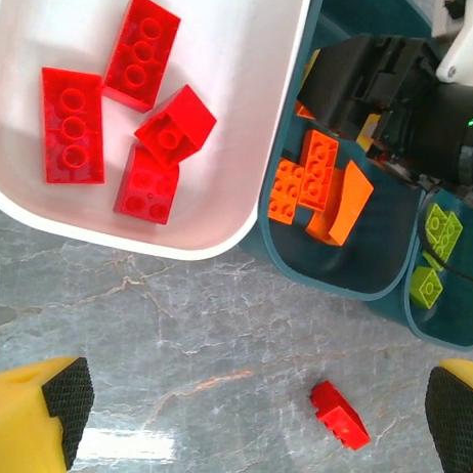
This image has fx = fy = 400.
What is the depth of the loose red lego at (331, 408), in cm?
36.9
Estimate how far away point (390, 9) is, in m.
0.334
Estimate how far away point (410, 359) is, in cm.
45.8
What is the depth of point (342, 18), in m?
0.355
